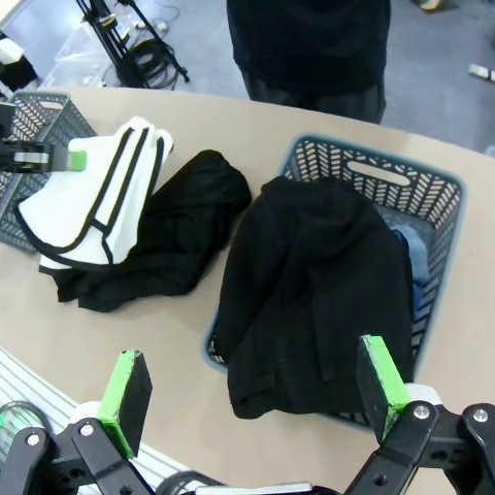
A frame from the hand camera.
Not the length, the width: how wide is the black garment at pixel (319,273)?
about 19.4 centimeters
